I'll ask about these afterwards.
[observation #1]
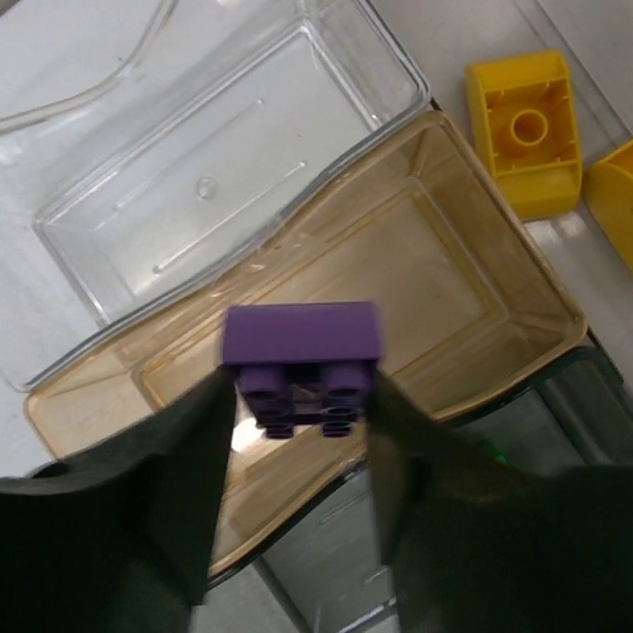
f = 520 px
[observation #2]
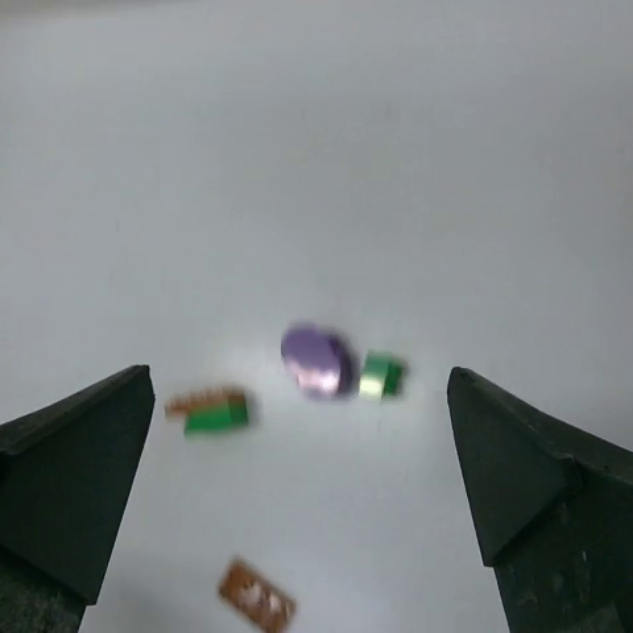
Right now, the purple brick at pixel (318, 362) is 25.6 cm from the gripper tips.
